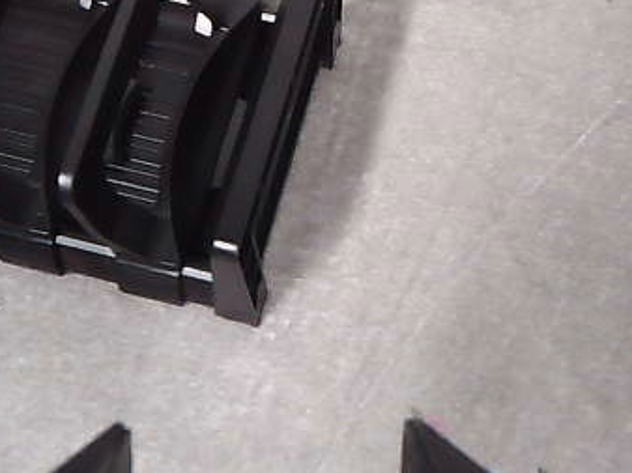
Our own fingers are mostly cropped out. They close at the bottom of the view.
The TCP must translate sideways to align with the black slotted plastic plate rack at (103, 105), by 2 in left.
Seen from the hand camera, aiming at the black slotted plastic plate rack at (103, 105) calls for a shift up.
In the gripper's forward direction, the gap from the tips to the black slotted plastic plate rack at (103, 105) measures 5 in.
